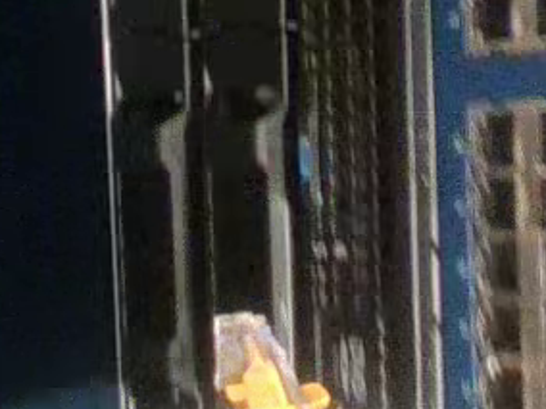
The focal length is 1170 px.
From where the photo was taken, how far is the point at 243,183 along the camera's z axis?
273mm

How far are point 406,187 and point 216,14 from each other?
0.063 m

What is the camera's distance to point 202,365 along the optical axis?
0.935 ft

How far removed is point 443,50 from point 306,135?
0.036 metres

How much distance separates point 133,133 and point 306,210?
5.4 cm

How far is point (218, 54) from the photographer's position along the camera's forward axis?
27.5 centimetres

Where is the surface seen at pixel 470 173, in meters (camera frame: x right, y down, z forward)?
(0.043, -0.007, 0.254)

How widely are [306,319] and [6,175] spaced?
0.334 ft

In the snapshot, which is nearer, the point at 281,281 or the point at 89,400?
the point at 281,281

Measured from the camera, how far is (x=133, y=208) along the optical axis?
11.53 inches

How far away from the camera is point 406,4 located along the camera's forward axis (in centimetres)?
25.3

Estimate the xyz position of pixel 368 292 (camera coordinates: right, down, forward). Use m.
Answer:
(0.021, 0.020, 0.258)

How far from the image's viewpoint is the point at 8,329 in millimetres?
324

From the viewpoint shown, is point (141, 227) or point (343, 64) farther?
point (141, 227)

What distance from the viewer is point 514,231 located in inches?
9.83

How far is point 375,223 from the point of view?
257 millimetres

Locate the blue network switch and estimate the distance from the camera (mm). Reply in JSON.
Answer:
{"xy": [535, 302], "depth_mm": 248}
